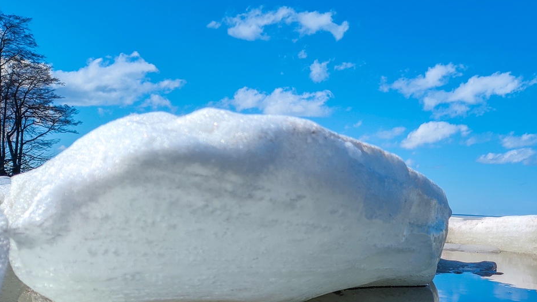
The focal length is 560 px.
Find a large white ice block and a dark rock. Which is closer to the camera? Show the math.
Large white ice block: at (220, 216), depth ≈ 96.9 cm
Dark rock: at (467, 267), depth ≈ 222.6 cm
Depths: 96.9 < 222.6
Answer: large white ice block
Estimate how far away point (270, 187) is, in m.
0.973
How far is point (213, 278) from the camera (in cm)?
104.3
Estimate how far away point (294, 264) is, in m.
1.091
